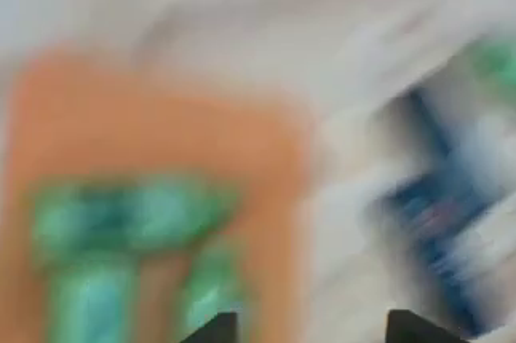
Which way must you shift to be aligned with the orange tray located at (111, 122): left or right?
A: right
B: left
B

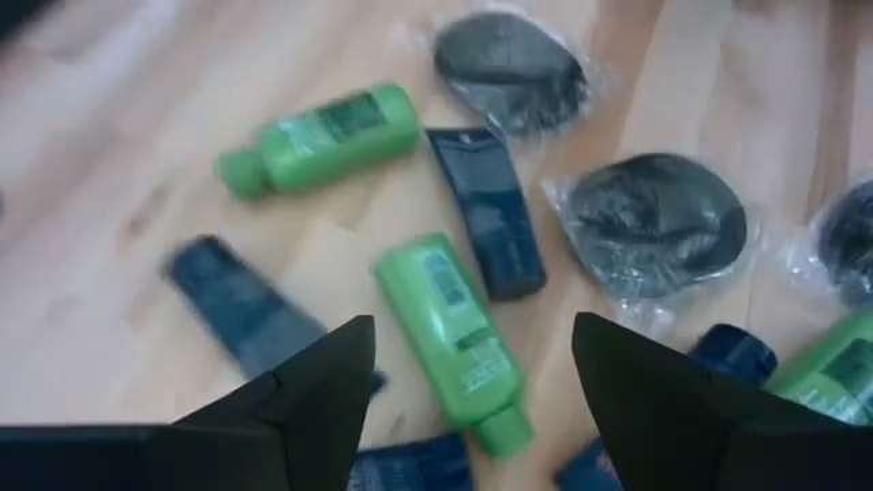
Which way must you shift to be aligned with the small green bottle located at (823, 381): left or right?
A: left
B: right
B

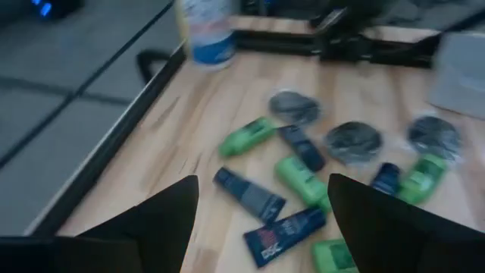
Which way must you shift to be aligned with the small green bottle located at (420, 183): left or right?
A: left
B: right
B

